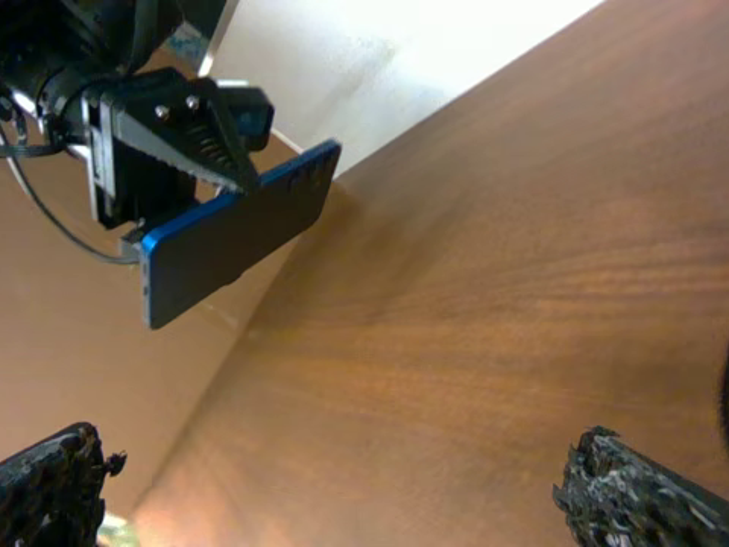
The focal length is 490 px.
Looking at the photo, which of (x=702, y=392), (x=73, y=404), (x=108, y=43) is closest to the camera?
(x=702, y=392)

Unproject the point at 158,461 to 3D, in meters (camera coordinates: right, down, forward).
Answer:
(-0.381, 0.347, 0.893)

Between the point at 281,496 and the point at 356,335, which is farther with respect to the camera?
the point at 356,335

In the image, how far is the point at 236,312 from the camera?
39.33 inches

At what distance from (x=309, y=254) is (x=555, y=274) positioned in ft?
2.054

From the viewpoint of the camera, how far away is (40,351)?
0.823 metres

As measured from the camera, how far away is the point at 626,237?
32.5cm

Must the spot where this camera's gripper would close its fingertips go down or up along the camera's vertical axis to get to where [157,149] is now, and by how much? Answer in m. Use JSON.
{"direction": "up", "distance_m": 0.101}

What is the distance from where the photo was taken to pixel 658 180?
13.15 inches

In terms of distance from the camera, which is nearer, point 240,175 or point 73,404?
point 240,175

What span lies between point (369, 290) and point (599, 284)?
321 millimetres

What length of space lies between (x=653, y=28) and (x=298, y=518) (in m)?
0.538

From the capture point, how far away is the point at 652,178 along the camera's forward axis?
33.9 cm

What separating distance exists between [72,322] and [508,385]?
810mm

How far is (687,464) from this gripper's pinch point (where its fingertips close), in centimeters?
19.5

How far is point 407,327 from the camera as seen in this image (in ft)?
1.567

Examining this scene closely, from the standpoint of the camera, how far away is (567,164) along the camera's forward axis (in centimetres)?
42.9

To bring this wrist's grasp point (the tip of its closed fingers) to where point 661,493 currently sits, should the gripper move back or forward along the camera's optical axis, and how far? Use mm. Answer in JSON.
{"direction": "back", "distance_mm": 23}

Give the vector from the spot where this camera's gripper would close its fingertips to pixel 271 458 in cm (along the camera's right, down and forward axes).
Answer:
(-10.0, 17.1, 44.9)

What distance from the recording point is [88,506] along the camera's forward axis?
8.8cm

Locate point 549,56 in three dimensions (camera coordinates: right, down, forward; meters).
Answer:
(0.219, -0.258, 0.594)

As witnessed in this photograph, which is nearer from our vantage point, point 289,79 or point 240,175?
point 240,175

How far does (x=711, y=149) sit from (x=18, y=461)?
1.234ft

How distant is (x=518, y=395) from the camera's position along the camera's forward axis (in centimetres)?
31.6

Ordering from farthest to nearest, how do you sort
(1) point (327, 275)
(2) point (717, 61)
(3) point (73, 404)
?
1. (3) point (73, 404)
2. (1) point (327, 275)
3. (2) point (717, 61)

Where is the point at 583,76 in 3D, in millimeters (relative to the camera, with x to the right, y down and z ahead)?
(218, -196, 498)

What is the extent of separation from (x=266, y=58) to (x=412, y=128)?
0.303 m
